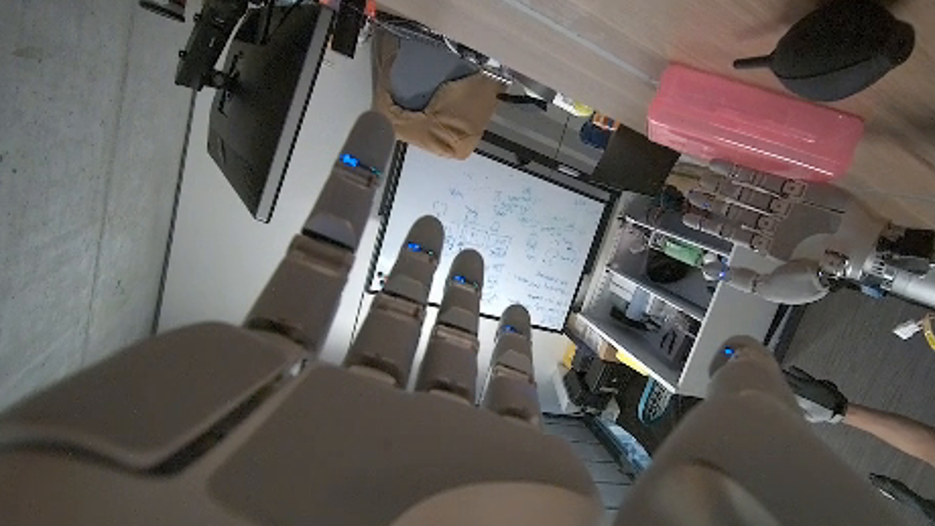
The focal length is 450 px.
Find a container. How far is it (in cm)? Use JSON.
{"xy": [722, 118], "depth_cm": 45.4}
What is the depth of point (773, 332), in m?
2.286
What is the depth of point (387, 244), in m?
2.199
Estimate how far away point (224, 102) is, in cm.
101.2
